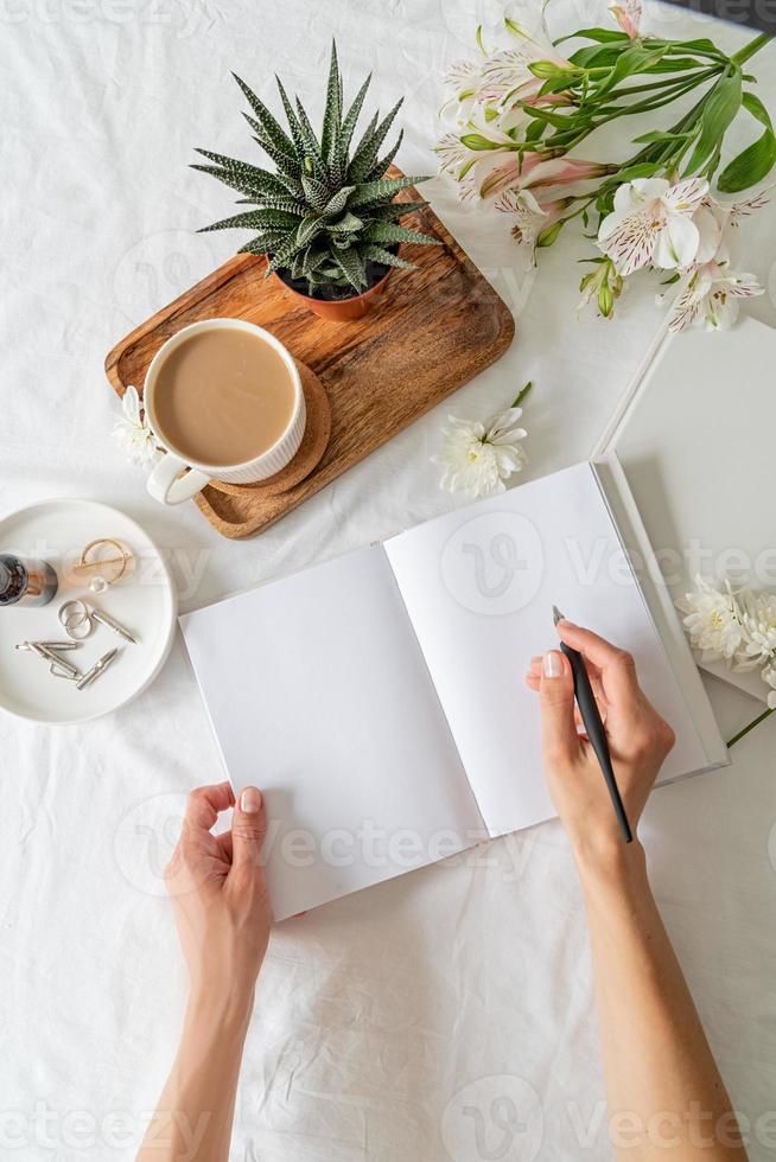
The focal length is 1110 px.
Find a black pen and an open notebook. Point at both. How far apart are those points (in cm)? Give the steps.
Black pen: at (593, 726), depth ≈ 66.7 cm
Open notebook: at (432, 677), depth ≈ 72.3 cm
Difference in the image plane ≈ 9.7 cm
Depth difference = 72.3 − 66.7 = 5.6 cm
Straight-line distance = √(difference in the image plane² + depth difference²) = √(9.7² + 5.6²) = 11.2 cm
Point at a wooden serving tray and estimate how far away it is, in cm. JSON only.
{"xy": [344, 356], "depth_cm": 72.4}
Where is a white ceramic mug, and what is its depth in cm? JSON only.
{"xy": [195, 473], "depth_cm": 67.1}
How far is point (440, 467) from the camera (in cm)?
73.8
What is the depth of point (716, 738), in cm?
70.0
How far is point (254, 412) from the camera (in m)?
0.670
